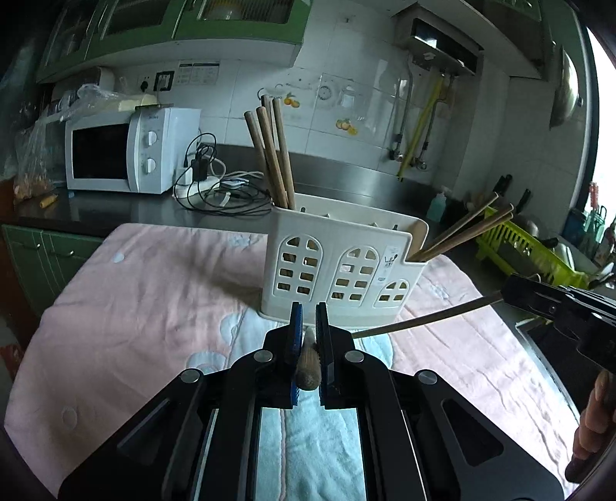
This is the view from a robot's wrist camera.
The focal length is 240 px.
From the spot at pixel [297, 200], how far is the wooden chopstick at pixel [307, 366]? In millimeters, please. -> 218
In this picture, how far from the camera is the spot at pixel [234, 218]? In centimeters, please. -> 54.6
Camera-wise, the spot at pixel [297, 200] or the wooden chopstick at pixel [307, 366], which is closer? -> wooden chopstick at pixel [307, 366]
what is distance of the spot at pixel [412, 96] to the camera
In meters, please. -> 0.825
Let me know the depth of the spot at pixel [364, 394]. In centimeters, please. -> 6.4
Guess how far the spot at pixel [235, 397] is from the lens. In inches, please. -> 2.3
